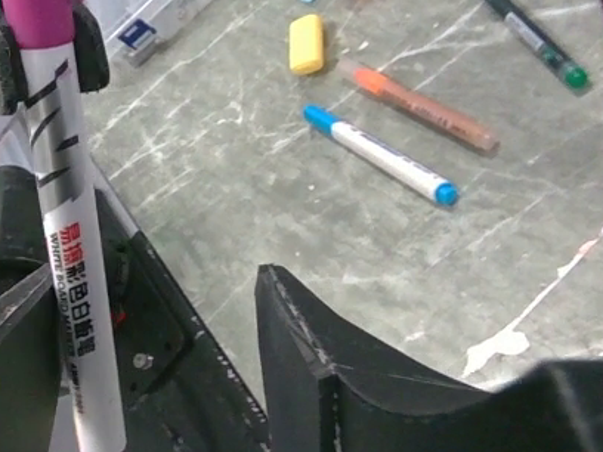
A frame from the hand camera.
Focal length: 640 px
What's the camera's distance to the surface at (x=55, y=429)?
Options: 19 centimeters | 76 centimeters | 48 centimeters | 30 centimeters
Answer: 48 centimeters
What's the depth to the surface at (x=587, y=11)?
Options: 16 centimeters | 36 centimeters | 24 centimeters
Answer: 36 centimeters
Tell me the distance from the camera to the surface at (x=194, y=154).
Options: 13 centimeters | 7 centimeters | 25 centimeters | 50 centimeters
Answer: 50 centimeters
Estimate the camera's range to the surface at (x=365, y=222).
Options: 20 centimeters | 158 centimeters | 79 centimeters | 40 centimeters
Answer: 40 centimeters
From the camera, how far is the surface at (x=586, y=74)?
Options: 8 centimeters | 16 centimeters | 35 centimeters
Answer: 35 centimeters
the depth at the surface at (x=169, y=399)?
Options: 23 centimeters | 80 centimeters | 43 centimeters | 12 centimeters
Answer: 43 centimeters
